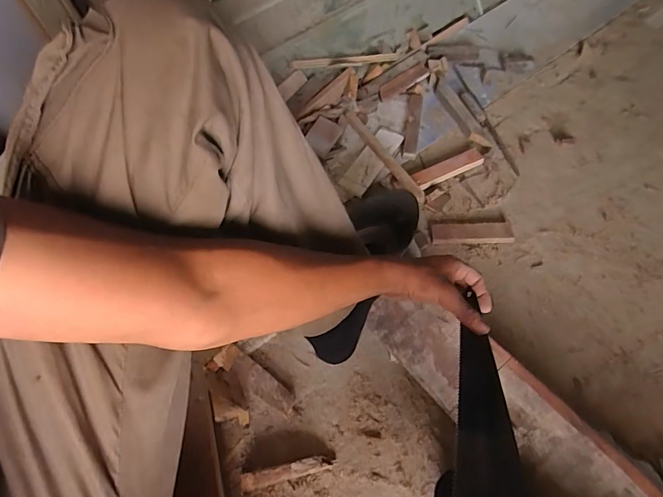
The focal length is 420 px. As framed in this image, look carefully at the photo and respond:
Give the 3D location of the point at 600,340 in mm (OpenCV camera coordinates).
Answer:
(446, 153, 689)

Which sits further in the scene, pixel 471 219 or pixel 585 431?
pixel 471 219

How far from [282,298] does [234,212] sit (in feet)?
0.273

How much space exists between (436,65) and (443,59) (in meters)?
0.031

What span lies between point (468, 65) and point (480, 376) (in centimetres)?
73.6

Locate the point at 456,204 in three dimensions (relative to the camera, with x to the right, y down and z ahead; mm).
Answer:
(249, -87, 825)

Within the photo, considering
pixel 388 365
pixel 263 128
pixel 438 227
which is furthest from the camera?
pixel 438 227

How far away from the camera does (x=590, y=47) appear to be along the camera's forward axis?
3.324ft

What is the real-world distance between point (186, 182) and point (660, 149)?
97.8 centimetres

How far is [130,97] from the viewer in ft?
0.837

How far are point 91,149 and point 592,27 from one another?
1.246m

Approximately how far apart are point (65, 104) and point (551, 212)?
0.807 metres

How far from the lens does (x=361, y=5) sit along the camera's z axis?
945 mm

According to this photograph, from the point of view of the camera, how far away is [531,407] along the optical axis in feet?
1.788

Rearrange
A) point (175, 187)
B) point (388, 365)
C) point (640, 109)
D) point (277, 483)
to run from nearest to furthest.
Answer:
point (175, 187) < point (277, 483) < point (388, 365) < point (640, 109)

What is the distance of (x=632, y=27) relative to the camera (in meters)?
1.060

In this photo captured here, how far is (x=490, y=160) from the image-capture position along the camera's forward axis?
86.4 cm

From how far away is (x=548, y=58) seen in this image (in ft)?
3.280

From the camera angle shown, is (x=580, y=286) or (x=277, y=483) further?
(x=580, y=286)

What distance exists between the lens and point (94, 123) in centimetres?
25.7

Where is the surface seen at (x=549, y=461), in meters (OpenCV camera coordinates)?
(0.277, 0.271, 0.527)

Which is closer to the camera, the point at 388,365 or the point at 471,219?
the point at 388,365

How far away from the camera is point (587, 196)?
0.818m
